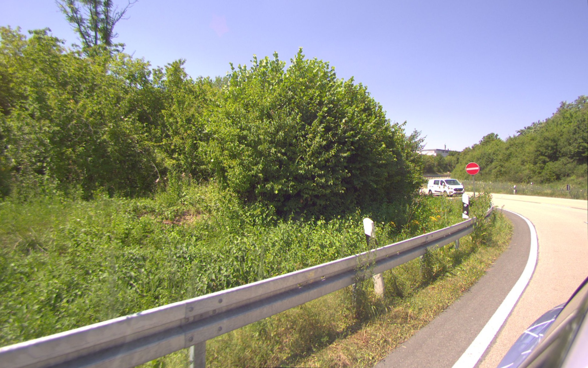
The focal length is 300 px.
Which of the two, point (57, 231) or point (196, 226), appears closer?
point (57, 231)

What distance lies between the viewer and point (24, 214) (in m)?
5.81

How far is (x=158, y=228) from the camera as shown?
18.9ft

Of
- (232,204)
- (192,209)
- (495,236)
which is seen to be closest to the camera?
(232,204)

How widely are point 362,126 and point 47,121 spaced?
29.8 feet

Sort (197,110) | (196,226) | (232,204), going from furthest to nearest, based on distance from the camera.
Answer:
(197,110) → (232,204) → (196,226)

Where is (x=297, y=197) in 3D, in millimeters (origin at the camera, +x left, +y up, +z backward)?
(-205, -418, -8040)

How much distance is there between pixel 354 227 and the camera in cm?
790

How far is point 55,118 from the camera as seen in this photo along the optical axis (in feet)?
25.7

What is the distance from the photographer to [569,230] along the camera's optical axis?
954 centimetres

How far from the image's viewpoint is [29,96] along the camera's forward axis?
7655 millimetres

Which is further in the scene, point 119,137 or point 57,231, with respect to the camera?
point 119,137

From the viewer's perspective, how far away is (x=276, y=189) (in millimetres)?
7168

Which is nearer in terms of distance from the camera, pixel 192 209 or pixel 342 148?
pixel 192 209

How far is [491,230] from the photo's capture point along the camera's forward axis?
849 centimetres

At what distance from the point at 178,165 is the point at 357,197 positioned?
670cm

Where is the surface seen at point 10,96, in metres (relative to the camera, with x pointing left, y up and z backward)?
(9.64, 2.79, -10.49)

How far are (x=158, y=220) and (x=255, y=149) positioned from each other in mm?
2758

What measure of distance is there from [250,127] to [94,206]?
12.3ft

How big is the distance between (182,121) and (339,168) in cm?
800

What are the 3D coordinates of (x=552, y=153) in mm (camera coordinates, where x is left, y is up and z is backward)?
(-50158, 4945, -58088)

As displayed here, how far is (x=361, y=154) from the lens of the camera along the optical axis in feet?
32.8

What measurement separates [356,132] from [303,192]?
2.88 metres
